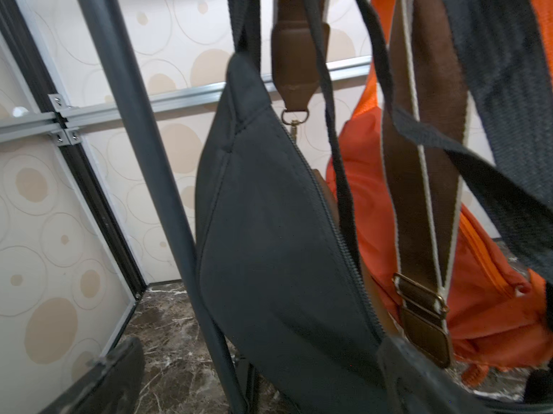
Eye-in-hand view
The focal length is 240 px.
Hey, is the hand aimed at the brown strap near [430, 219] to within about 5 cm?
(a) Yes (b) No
b
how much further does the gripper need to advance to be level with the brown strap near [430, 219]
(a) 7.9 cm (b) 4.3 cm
a
